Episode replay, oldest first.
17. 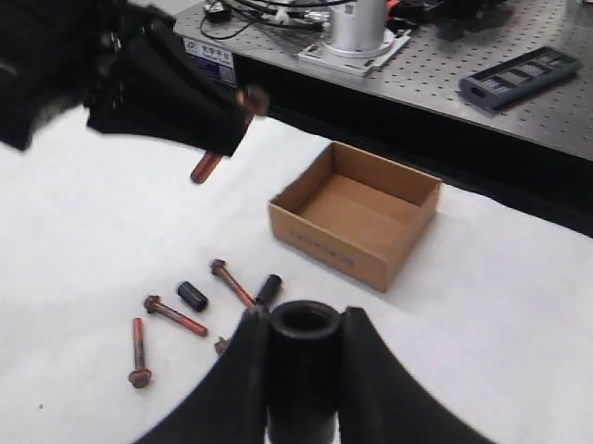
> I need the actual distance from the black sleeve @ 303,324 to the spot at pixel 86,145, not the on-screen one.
0.594 meters
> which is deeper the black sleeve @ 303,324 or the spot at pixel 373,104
The spot at pixel 373,104
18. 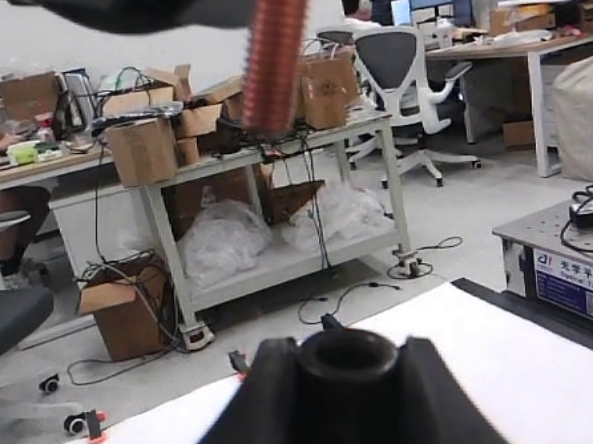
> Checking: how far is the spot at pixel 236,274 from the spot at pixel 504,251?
1.743 meters
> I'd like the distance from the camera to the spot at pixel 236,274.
2.516 meters
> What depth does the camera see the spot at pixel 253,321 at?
2.526 meters
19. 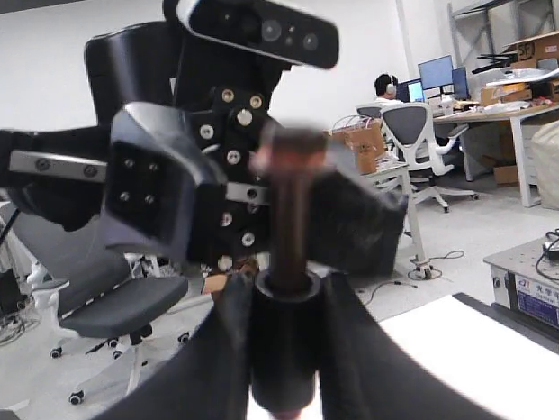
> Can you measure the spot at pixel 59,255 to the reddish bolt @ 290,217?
2.279 meters
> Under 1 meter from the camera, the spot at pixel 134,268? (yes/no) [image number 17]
Yes
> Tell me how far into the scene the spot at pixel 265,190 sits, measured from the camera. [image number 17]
0.538 meters
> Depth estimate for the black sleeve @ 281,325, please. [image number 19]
0.103 meters
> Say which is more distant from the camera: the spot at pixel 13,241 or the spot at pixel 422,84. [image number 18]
The spot at pixel 422,84
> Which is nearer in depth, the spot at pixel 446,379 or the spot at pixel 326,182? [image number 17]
The spot at pixel 446,379
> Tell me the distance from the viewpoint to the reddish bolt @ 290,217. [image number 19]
0.100 meters
